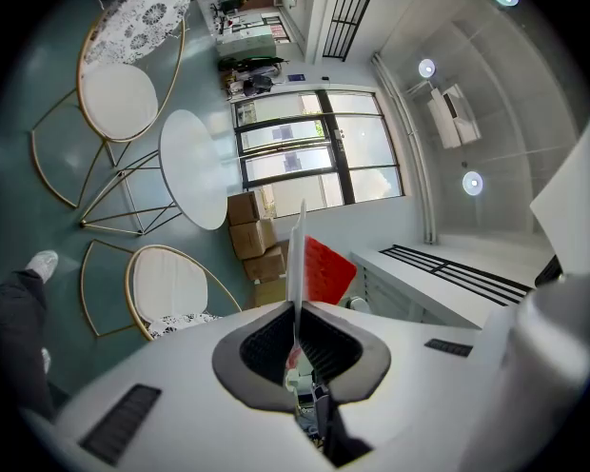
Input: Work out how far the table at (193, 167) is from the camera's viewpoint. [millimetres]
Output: ~419 mm
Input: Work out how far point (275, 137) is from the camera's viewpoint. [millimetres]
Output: ~3114 mm
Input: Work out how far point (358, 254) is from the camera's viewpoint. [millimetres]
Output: ~3086 mm
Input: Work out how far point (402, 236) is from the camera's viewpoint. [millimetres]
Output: ~3343 mm
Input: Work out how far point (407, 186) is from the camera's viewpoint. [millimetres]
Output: ~3279 mm
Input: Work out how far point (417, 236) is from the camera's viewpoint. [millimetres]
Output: ~3368 mm
